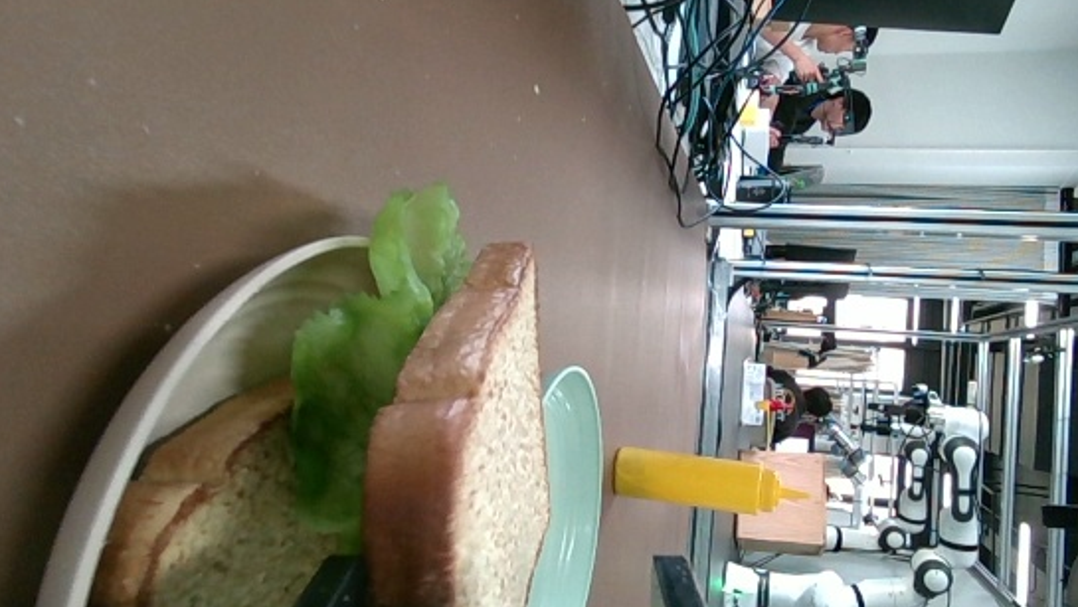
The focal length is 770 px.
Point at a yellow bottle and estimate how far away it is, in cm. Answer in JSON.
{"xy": [657, 475], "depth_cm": 73.5}
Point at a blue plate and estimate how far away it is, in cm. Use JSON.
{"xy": [574, 426], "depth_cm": 50.6}
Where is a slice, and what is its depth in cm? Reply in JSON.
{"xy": [455, 475], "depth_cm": 14.8}
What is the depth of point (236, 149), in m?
0.21
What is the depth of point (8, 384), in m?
0.15
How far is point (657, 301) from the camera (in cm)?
90.3
